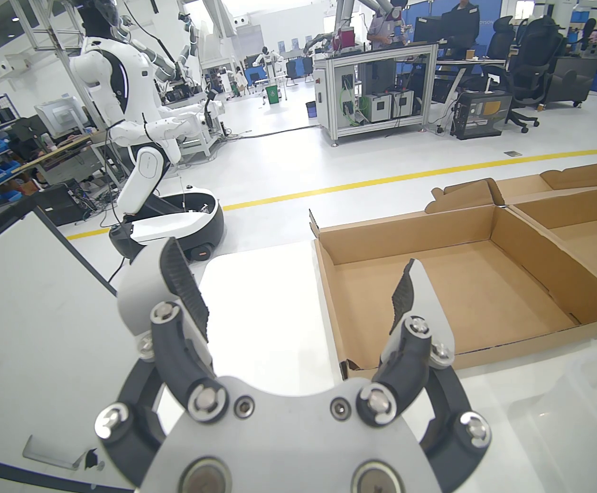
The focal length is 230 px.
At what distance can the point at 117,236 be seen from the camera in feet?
4.57

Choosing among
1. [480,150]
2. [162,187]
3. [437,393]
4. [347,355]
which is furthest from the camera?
[162,187]

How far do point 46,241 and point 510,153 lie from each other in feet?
10.67

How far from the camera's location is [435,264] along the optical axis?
15.09 inches

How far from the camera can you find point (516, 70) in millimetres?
2470

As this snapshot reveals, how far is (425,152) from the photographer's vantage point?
2.41 metres

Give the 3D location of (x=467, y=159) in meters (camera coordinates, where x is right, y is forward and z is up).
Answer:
(1.631, 2.168, 0.835)

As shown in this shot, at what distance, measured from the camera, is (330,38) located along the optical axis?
2.86 metres

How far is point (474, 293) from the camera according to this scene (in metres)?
0.33

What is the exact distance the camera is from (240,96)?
5.97m

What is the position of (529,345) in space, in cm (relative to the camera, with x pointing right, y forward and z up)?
(24.6, 22.8, -10.5)

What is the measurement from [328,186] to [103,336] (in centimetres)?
199.5

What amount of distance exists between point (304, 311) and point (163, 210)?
1.57m

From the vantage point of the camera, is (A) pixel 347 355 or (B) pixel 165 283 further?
(A) pixel 347 355

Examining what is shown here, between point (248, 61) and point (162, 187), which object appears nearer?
point (162, 187)

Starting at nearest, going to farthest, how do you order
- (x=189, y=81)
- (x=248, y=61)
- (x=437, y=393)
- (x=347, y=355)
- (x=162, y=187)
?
1. (x=437, y=393)
2. (x=347, y=355)
3. (x=162, y=187)
4. (x=189, y=81)
5. (x=248, y=61)

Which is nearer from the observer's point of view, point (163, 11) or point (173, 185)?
point (173, 185)

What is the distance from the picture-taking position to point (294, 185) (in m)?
2.28

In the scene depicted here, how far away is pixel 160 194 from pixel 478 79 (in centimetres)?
380.3

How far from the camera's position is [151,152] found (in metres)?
1.23

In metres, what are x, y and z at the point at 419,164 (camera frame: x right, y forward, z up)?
(1.186, 2.227, 0.800)

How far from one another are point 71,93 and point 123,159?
2355 millimetres

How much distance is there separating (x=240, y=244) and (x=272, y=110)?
420.4 cm
